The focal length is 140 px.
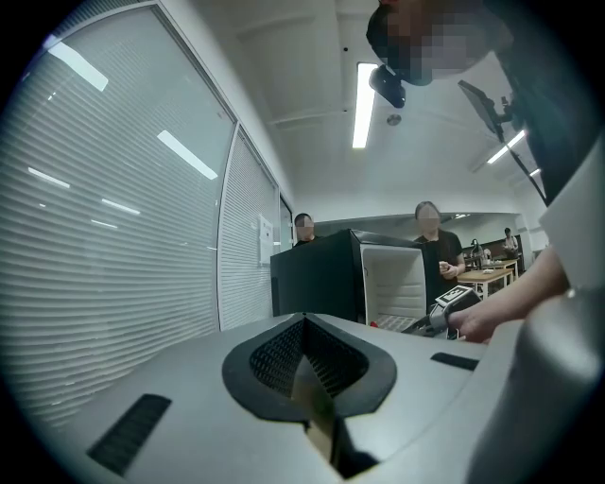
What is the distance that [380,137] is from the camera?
219.5cm

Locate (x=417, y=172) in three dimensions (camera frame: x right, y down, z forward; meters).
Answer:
(2.719, -1.697, 2.592)

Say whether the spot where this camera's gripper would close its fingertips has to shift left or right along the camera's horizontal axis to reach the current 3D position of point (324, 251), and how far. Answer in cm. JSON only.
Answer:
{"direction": "right", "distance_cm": 3.3}

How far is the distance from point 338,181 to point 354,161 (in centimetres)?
65.9

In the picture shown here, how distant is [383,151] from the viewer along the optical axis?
8.245 ft

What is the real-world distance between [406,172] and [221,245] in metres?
3.828

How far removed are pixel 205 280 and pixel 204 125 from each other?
0.899 metres

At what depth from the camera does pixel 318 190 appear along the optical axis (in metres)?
2.962

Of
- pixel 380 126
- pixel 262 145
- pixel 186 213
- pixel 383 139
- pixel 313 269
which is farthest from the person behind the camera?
pixel 383 139

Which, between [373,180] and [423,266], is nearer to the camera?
[423,266]

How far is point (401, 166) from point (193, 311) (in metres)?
4.117

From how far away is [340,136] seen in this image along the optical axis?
7.349 feet

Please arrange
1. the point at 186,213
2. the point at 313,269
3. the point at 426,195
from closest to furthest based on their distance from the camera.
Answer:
1. the point at 313,269
2. the point at 186,213
3. the point at 426,195

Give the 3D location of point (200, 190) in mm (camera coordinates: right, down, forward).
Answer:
(-527, -287, 637)

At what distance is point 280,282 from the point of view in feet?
1.326

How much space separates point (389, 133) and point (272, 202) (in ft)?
8.655

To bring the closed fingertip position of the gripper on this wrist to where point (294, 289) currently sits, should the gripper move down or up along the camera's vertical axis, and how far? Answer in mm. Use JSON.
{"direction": "down", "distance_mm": 54}

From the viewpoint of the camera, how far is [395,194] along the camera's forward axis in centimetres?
268.3

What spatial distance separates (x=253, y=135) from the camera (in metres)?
1.252

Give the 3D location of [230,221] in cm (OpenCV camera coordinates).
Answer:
(-46.8, -15.3, 88.2)

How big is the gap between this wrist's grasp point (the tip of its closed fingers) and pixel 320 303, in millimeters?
148

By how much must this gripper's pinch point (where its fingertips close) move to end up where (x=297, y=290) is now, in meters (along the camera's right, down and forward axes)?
(-0.017, 0.052, 0.209)

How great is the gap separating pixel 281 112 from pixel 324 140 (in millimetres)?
954

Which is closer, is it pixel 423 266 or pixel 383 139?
pixel 423 266

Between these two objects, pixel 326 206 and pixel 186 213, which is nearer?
pixel 186 213

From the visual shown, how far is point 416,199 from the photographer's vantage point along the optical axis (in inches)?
101.99

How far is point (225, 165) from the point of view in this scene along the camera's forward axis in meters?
0.834
